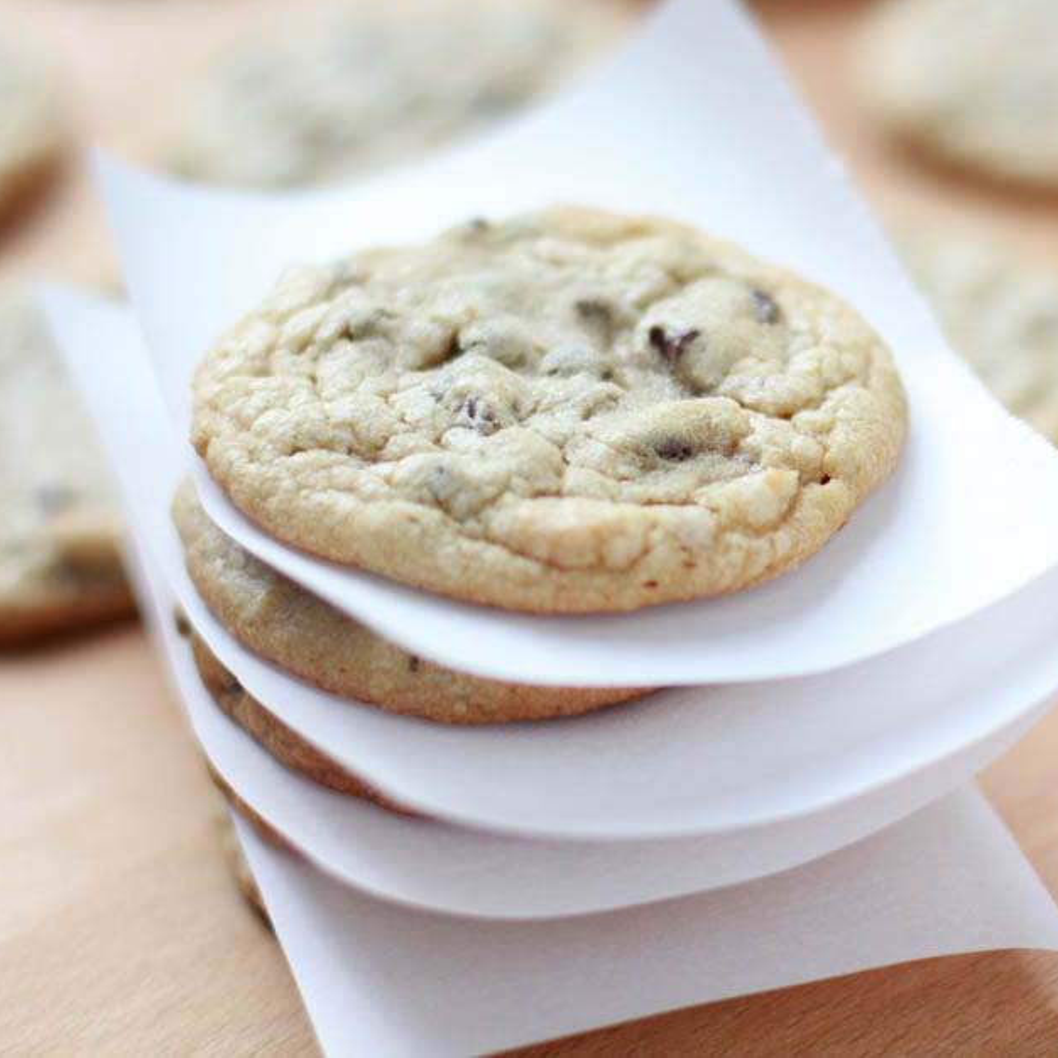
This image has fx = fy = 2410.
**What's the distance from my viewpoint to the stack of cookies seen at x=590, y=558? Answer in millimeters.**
240mm.

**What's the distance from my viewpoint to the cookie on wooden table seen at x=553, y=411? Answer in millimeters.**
257mm.

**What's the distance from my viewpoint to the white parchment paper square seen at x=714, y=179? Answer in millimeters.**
303mm.

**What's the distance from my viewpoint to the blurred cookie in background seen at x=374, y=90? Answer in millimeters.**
409mm.

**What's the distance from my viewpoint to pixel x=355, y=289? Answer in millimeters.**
270mm.

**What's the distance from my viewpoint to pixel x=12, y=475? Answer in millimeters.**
331mm.

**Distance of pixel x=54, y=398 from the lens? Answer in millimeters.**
345mm.

